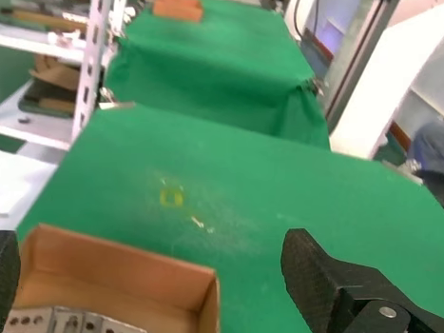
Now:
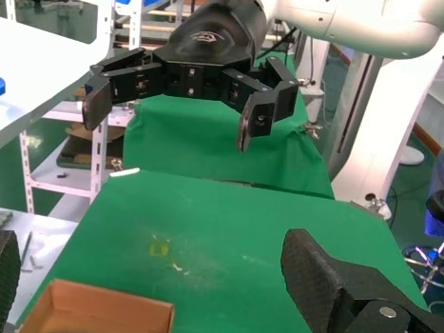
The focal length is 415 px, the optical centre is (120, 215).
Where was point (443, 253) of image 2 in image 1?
hidden
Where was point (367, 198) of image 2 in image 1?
hidden
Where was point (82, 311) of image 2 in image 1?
[76, 274]
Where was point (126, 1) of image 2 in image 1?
out of view
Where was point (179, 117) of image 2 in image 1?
[172, 57]
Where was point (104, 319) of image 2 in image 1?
[108, 286]
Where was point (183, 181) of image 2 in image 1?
[190, 121]
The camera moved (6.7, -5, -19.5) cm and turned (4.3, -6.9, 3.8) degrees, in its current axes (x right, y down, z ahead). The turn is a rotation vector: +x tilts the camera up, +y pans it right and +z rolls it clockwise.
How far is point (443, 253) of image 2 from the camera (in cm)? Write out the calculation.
In image 1: hidden, so can't triangulate
Depth ~ 177.5 cm
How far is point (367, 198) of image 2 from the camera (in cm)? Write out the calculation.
In image 1: hidden, so can't triangulate
Depth ~ 186.0 cm
